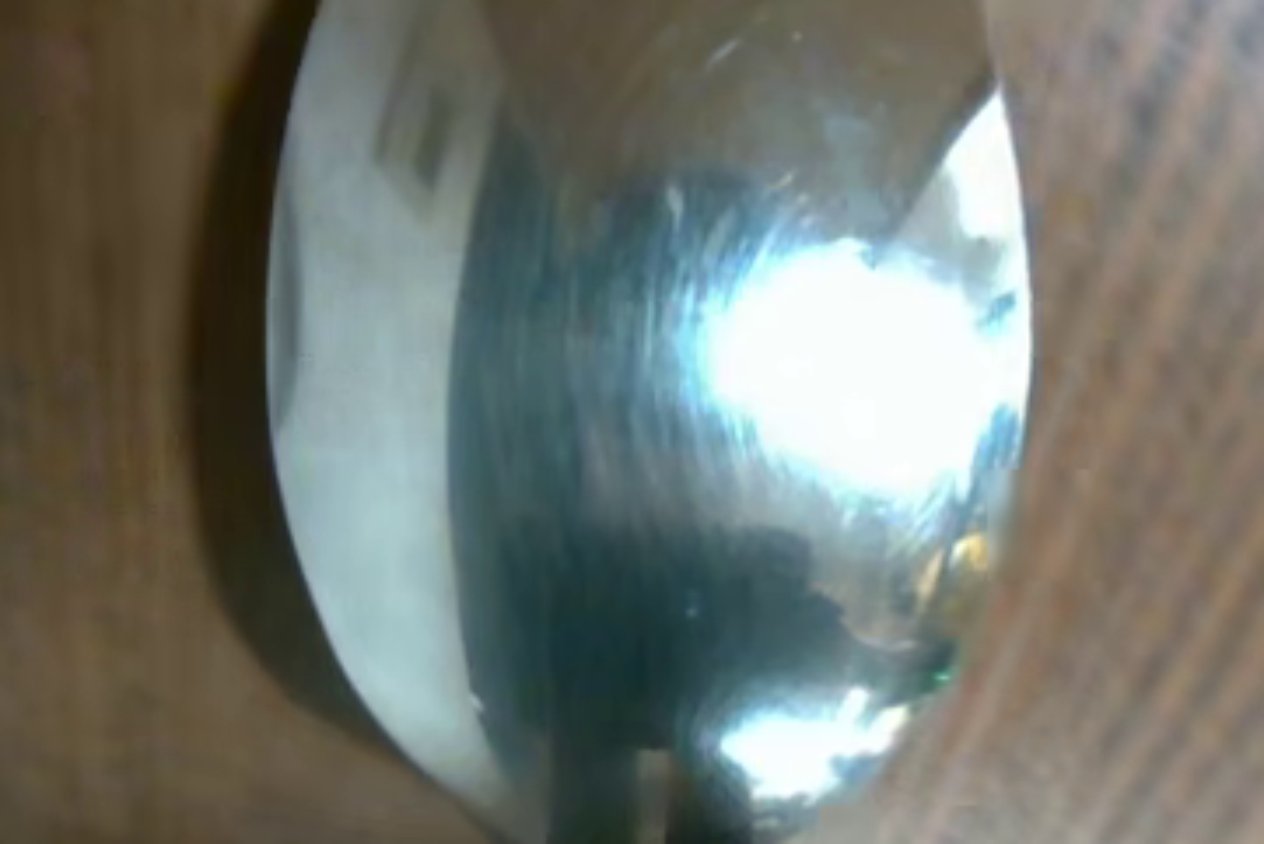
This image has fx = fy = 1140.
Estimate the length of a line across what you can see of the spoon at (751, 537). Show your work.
Physical size ≈ 4.4 cm
Opposite edges: (295, 537), (999, 537)
Size in pixels = 999 - 295 = 704 px
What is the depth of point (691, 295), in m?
0.06
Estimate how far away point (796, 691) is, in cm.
7.4
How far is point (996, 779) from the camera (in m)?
0.09
